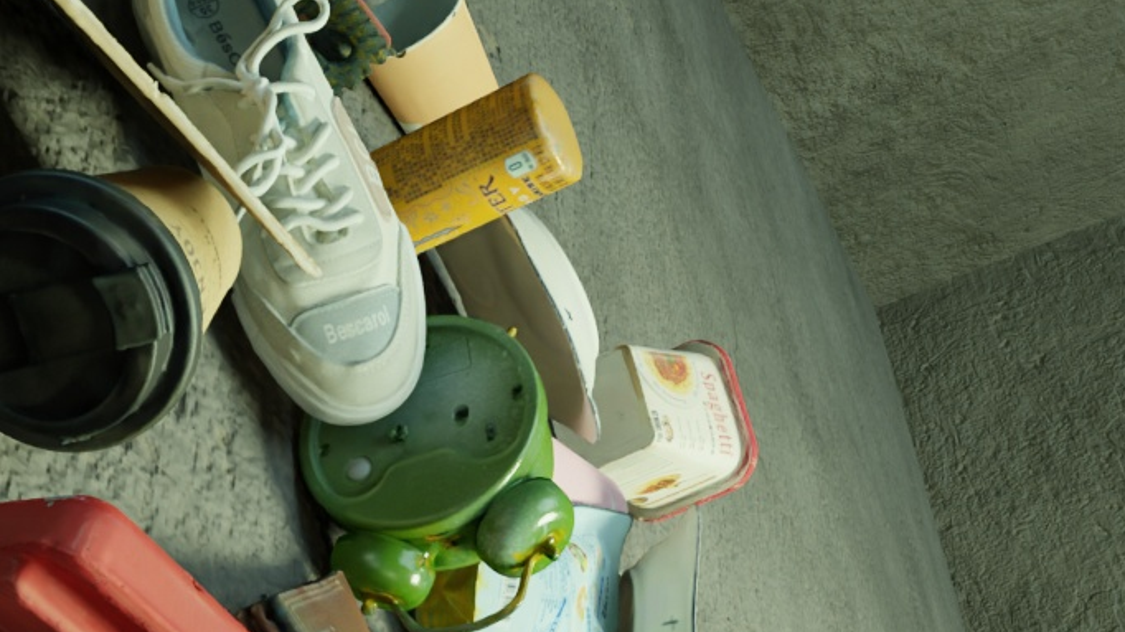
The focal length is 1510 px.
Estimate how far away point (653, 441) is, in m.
1.014
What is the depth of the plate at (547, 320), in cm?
88.1
